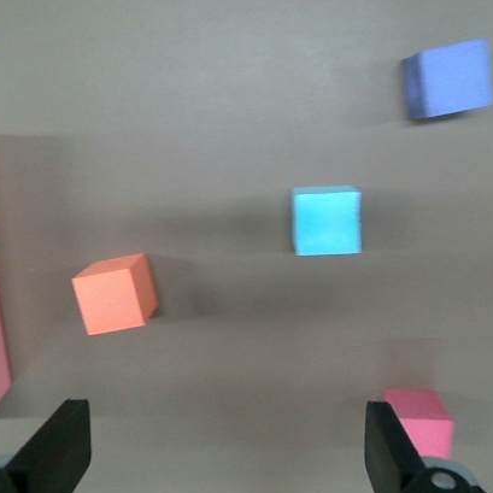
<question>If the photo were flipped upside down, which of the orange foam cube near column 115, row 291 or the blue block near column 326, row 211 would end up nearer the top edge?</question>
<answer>The orange foam cube</answer>
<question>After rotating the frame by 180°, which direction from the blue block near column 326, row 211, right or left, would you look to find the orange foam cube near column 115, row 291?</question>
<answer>Right</answer>
